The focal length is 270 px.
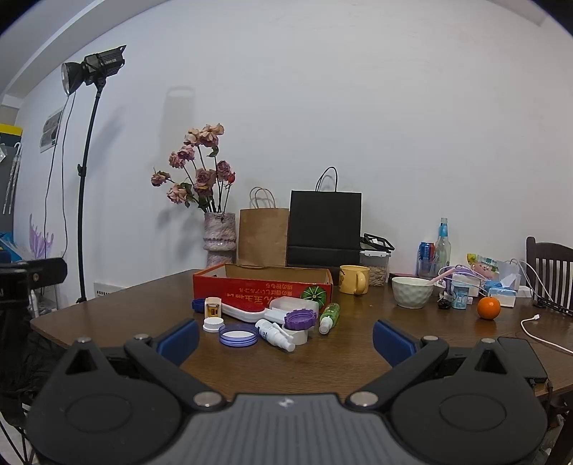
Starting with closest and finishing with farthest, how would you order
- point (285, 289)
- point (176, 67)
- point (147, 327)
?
point (147, 327) < point (285, 289) < point (176, 67)

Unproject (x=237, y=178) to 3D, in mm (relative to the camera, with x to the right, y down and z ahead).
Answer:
(-211, -337, 1073)

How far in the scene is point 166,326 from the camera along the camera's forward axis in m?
0.463

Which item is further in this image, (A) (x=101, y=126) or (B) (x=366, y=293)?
(A) (x=101, y=126)

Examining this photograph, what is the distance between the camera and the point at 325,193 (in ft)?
2.976

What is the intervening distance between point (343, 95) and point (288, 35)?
1.491ft

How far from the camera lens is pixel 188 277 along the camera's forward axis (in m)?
0.909

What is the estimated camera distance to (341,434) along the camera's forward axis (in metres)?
0.044

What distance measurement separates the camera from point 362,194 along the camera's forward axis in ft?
3.230

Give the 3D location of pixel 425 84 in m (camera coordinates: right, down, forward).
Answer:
(0.606, -0.765, 0.867)

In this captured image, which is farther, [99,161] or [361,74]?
[99,161]

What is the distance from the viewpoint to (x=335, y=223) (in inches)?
35.61

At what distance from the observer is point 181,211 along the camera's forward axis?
1.140m

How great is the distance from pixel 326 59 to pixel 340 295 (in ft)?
3.325

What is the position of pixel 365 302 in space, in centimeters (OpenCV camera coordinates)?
(21.0, 11.9, 69.5)

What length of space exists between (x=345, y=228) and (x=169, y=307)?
615 millimetres

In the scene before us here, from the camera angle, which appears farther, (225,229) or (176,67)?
(176,67)

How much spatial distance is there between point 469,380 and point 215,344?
410mm

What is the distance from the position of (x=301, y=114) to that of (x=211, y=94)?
462mm

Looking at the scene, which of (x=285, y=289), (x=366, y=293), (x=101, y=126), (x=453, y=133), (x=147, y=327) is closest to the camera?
(x=147, y=327)

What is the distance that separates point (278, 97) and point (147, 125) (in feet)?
2.334

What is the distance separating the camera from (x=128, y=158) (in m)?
1.176

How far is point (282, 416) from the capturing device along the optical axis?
50 millimetres
